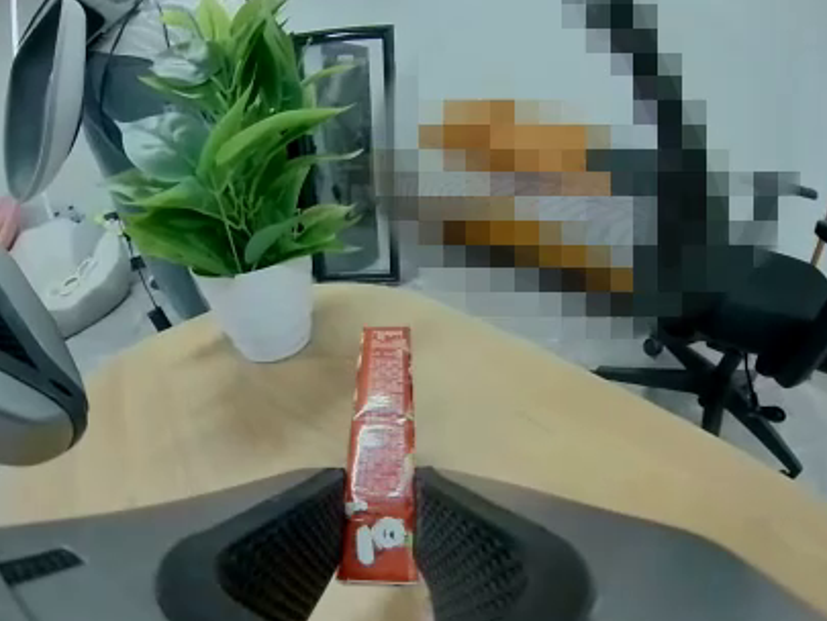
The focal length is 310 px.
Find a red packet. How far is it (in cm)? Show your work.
Pixel: (378, 456)
Endpoints: (348, 455), (413, 455)
Size in pixels = 413 - 348 = 65 px
Actual size ~ 2.5 cm
Depth = focal length * actual size / size in pixels = 310 * 2.5 / 65 = 11.9 cm
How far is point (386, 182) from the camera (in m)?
1.241
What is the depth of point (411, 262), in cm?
164.4
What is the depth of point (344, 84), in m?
1.004
